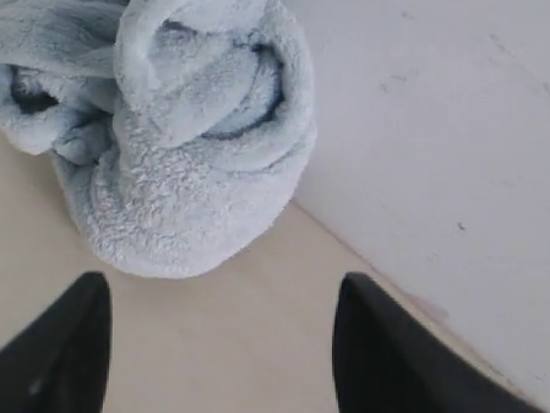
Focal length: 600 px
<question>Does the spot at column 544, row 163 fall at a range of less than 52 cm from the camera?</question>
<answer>yes</answer>
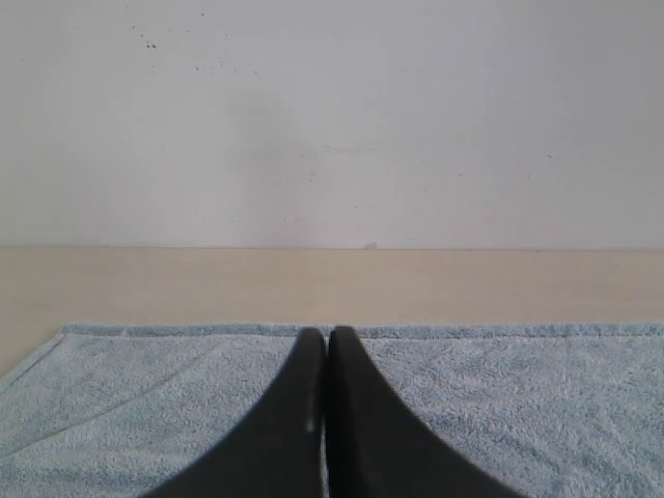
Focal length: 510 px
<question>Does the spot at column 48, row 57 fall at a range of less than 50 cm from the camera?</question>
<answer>no</answer>
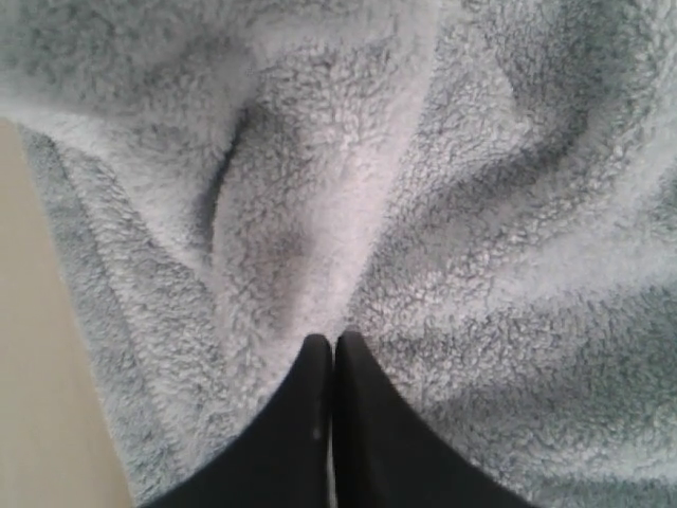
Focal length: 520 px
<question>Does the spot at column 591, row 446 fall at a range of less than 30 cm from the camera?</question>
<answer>yes</answer>
